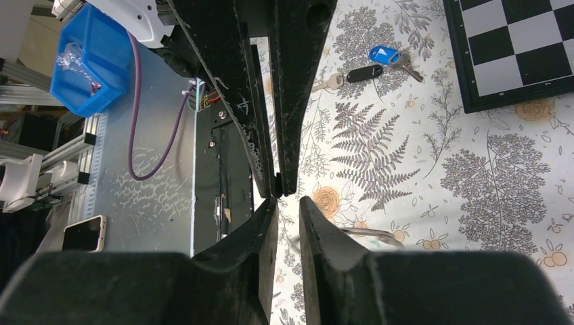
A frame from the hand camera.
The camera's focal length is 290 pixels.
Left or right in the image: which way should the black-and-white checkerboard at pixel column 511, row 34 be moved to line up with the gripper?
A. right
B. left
B. left
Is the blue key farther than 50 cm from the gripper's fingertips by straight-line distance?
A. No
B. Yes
A. No
